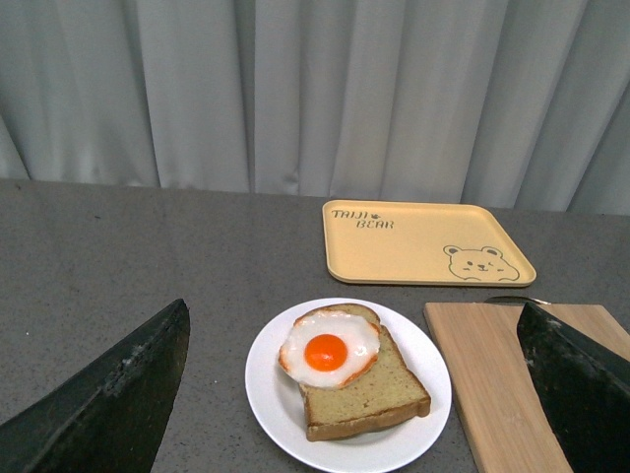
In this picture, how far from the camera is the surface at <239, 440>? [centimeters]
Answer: The camera is 34.7 centimeters from the surface at <239, 440>.
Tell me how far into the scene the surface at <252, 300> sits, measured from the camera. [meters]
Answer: Approximately 0.503 meters.
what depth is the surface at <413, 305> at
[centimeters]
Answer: Depth: 51.3 centimeters.
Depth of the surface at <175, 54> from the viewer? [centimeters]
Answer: 61.9 centimeters.
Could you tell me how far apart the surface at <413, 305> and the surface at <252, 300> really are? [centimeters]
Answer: Straight line: 21.0 centimeters.
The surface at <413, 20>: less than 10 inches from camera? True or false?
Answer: false
